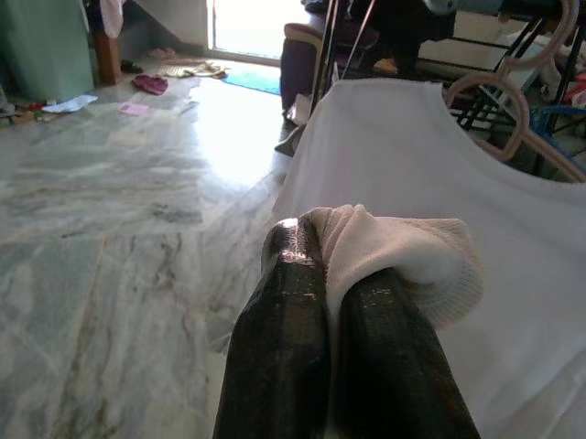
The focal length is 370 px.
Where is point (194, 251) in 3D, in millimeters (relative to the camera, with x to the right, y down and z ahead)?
(-310, 94, 1117)

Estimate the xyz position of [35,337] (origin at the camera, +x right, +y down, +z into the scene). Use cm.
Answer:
(-60.5, 27.3, 84.8)

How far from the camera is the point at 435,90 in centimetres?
34.2

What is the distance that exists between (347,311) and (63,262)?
1156mm

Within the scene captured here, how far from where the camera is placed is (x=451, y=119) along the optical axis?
0.332 meters

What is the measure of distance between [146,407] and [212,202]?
27.68 inches

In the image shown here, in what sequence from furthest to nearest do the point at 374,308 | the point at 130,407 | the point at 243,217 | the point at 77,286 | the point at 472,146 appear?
1. the point at 243,217
2. the point at 77,286
3. the point at 130,407
4. the point at 472,146
5. the point at 374,308

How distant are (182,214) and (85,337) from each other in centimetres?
48.9

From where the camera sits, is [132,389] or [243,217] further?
[243,217]

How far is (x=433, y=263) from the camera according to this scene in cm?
7.3

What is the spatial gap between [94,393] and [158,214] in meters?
0.589

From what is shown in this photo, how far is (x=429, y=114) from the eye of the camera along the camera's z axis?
344 millimetres

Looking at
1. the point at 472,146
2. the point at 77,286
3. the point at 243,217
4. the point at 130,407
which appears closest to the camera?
the point at 472,146

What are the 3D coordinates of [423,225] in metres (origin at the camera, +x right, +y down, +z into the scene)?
(0.031, 0.001, 0.090)

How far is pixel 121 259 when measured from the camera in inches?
41.43

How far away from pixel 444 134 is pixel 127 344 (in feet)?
2.748

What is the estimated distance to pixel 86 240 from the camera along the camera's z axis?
1088 mm

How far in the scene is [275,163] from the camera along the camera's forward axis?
1.560 m

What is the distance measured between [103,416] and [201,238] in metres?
0.547

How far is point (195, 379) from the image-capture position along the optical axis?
82.7 centimetres

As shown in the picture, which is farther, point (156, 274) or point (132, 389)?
point (156, 274)

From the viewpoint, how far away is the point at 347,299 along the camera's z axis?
0.065 meters

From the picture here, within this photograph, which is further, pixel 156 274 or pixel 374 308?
pixel 156 274
